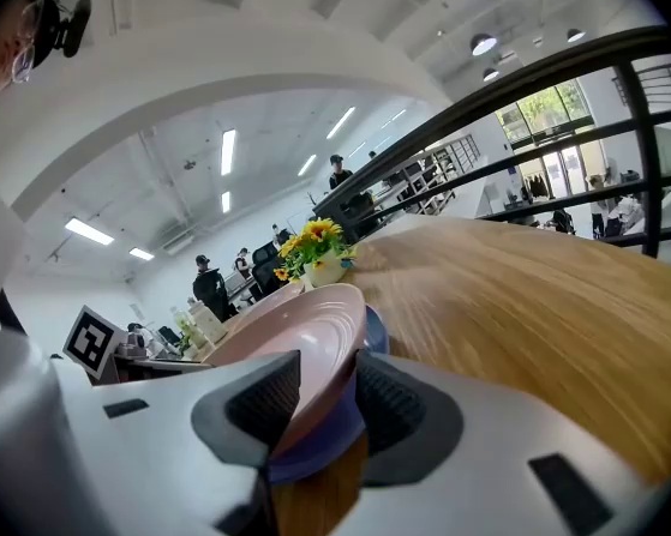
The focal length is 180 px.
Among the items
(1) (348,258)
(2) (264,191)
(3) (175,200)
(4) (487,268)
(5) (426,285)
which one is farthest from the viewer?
(2) (264,191)

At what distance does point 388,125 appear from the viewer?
412.4 centimetres

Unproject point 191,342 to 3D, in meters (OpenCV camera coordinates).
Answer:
(-0.619, 0.327, 0.624)

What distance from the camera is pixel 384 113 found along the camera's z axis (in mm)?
3838

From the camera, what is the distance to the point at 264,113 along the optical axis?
280.0 centimetres

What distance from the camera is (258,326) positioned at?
0.229 meters

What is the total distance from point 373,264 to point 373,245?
0.153 m

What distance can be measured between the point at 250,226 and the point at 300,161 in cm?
265.2

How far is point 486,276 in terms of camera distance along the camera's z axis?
7.07 inches

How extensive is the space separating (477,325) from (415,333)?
2.45 inches

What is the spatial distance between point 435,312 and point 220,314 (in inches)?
53.30

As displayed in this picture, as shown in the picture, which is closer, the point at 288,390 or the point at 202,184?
the point at 288,390

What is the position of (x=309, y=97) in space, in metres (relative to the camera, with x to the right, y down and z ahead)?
(-0.556, -3.767, 3.064)

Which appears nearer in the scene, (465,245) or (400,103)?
(465,245)

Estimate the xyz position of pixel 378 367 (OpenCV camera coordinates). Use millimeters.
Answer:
(21, 48, 81)

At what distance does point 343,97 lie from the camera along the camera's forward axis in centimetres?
335.7

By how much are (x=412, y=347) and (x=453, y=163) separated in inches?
184.92

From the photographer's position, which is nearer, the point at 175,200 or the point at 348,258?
the point at 348,258

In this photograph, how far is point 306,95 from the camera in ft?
9.716

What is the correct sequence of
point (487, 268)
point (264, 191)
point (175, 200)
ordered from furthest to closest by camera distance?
point (264, 191)
point (175, 200)
point (487, 268)

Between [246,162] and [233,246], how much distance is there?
2.414 metres

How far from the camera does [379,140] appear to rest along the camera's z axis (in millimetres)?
4481

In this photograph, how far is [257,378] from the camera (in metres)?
0.069
